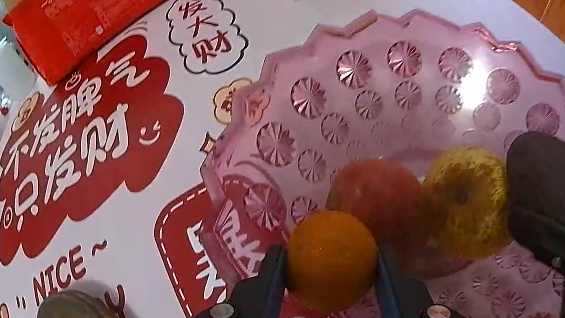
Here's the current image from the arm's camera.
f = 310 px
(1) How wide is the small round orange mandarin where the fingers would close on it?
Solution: 3.3 centimeters.
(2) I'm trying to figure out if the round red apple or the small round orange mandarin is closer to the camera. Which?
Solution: The small round orange mandarin.
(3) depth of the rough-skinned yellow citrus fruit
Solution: 16.0 centimeters.
